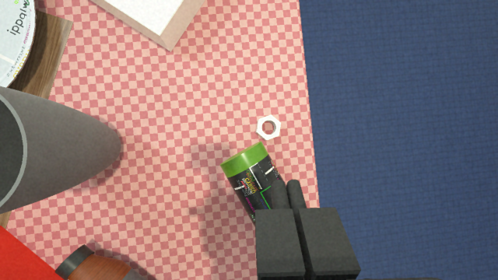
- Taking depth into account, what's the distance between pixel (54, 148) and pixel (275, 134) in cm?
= 18.8
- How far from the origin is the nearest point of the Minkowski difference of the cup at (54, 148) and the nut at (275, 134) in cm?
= 14.9
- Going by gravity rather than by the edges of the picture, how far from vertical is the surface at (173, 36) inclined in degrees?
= 0
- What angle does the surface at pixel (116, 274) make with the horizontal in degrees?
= 68
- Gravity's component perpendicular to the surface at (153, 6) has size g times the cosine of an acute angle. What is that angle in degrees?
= 0
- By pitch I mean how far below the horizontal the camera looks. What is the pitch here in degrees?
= 86
